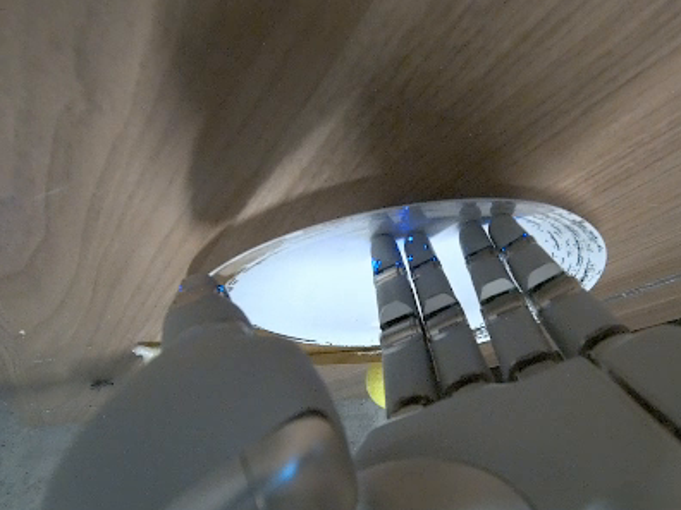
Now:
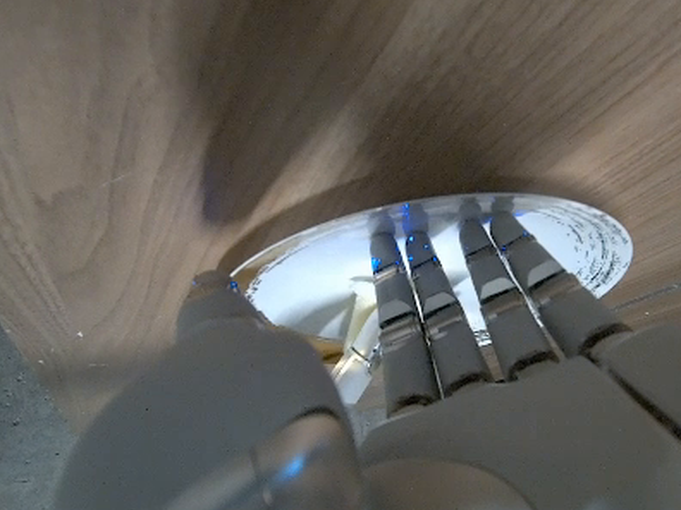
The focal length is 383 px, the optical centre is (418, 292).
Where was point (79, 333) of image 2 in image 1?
[22, 332]
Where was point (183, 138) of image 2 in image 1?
[119, 157]
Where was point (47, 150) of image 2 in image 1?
out of view
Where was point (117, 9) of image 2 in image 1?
[40, 42]
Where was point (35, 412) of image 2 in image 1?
out of view
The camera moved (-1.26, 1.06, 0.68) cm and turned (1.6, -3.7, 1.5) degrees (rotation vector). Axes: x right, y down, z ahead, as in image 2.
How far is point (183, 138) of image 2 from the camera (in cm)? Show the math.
Same point in image 1: (119, 157)
Lens distortion: small, but non-square pixels can throw off triangulation
Estimated depth: about 11.4 cm
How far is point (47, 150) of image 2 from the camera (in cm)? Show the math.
Same point in image 1: out of view, so can't triangulate
Estimated depth: about 11.0 cm
